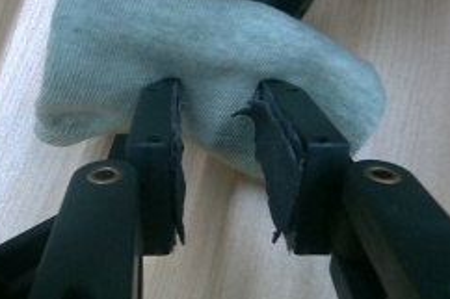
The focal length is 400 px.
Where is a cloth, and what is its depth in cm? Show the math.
Location: (138, 34)
Edge pixels: (46, 54), (382, 109)
Apparent span = sqrt((382 - 46)^2 + (109 - 54)^2) = 340 px
Physical span ≈ 7.1 cm
Distance from the camera = focal length * physical span / apparent span = 400 * 7.1 / 340 = 8.4 cm
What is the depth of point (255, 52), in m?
0.081
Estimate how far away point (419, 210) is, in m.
0.060
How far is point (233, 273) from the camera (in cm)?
12.5
